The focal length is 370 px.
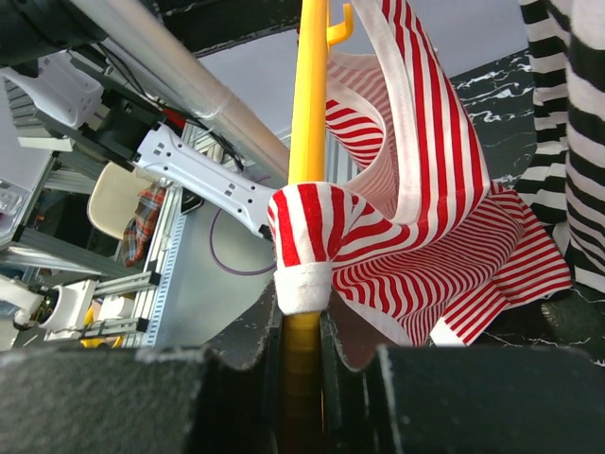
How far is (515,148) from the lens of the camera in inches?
19.43

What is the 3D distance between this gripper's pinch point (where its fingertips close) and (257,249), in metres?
0.563

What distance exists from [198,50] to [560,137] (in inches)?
16.72

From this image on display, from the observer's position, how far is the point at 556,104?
0.399 metres

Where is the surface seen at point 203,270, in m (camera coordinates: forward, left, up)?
(0.772, 0.214, -0.083)

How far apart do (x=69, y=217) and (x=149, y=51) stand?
8.019 ft

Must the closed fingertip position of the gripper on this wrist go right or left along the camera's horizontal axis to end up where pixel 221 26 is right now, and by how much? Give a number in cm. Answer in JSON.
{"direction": "left", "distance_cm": 4.5}

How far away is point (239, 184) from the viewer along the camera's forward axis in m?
0.484

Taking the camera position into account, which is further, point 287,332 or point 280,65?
point 280,65

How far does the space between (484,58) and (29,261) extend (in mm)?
2364

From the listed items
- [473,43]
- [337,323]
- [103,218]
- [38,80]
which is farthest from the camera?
[103,218]

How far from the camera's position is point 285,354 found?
0.314ft

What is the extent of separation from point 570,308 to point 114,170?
1393 millimetres

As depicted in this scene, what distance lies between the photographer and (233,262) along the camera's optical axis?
2.400 feet

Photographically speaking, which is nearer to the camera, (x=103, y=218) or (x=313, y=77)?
(x=313, y=77)

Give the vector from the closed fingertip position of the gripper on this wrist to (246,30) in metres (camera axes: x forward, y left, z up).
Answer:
(0.057, 0.032, 0.132)

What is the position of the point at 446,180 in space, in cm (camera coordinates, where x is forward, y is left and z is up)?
(16.8, -6.4, 2.3)

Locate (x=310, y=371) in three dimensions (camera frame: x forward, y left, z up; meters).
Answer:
(0.093, -0.001, -0.035)

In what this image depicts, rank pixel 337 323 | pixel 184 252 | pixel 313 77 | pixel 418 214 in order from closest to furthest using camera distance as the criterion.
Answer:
1. pixel 337 323
2. pixel 313 77
3. pixel 418 214
4. pixel 184 252

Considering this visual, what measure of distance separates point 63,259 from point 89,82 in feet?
6.236

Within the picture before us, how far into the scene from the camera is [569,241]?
0.401 m

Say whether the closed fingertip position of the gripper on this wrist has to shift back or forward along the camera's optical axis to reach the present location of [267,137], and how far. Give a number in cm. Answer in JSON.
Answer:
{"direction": "forward", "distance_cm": 8.2}

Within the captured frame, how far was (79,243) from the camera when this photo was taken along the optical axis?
2132 mm

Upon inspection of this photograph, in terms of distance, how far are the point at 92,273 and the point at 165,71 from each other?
2.260 metres

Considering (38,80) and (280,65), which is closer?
(38,80)

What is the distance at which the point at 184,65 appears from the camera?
0.185 metres

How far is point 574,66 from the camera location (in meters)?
0.137
